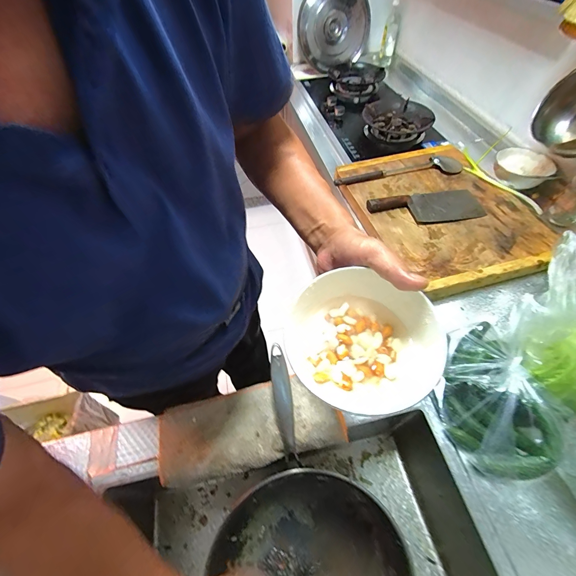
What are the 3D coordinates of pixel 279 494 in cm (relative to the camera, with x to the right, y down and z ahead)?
(-1.6, 39.3, 54.5)

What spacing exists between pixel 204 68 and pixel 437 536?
2.597 feet

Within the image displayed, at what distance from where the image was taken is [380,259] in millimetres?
276

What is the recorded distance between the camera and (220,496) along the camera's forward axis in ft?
1.957

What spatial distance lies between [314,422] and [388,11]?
165.9 cm

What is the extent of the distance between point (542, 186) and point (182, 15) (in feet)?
3.284

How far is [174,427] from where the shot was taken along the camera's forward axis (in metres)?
0.496

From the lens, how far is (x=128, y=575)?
286 millimetres

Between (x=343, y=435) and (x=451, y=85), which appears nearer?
(x=343, y=435)

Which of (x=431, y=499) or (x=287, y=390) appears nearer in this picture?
(x=287, y=390)

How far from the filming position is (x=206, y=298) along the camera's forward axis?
1.010 ft

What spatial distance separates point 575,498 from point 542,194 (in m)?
0.763

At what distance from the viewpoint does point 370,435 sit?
66.8 centimetres

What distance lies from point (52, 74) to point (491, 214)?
87.7 cm

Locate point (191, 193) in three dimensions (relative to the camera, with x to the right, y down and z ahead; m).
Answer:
(-0.086, -0.084, 0.255)

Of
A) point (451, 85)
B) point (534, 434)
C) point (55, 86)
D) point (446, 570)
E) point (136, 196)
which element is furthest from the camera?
point (451, 85)

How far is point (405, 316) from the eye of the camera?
29.0cm

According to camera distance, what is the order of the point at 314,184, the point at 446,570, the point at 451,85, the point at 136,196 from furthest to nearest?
the point at 451,85, the point at 446,570, the point at 314,184, the point at 136,196

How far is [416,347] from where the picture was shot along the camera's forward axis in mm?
282

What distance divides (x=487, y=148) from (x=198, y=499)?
1349 millimetres

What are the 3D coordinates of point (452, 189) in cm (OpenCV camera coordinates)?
(46.3, -27.7, 80.4)

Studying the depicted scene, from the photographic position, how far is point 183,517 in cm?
58.2

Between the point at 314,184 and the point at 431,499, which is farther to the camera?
the point at 431,499
